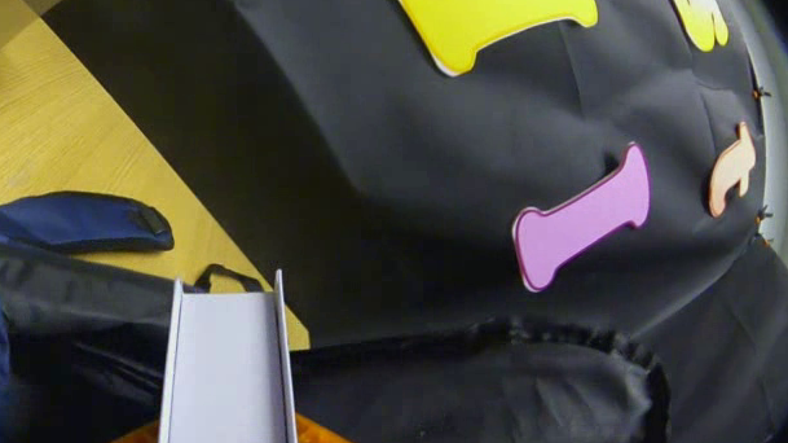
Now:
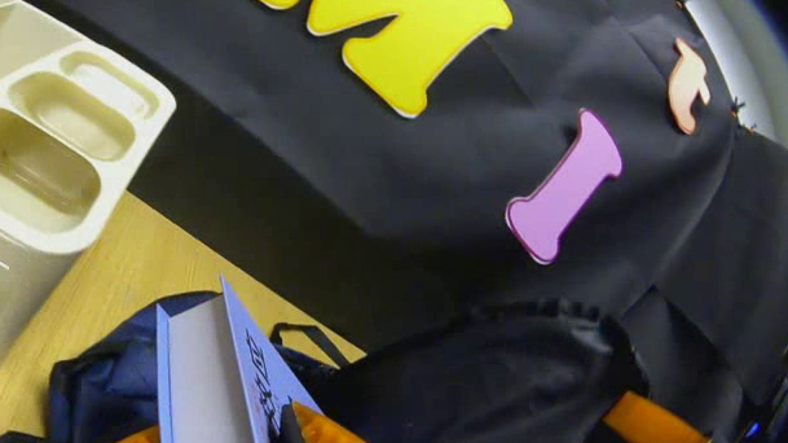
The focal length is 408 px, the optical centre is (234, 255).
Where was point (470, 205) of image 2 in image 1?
[479, 196]
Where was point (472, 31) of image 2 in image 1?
[550, 14]
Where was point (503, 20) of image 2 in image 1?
[587, 17]
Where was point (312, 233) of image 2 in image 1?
[284, 171]
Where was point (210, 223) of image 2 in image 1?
[166, 128]
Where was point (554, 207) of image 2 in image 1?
[564, 234]
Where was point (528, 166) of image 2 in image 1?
[556, 178]
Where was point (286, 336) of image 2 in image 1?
[217, 282]
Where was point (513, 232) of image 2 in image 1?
[514, 244]
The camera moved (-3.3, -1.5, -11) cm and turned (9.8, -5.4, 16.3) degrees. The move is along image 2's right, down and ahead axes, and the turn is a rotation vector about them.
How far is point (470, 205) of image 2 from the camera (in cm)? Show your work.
In image 1: (479, 196)
Lens distortion: too large to triangulate
Estimated depth ≈ 55.3 cm
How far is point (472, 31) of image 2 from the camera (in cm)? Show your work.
In image 1: (550, 14)
Lens distortion: too large to triangulate
Estimated depth ≈ 43.5 cm
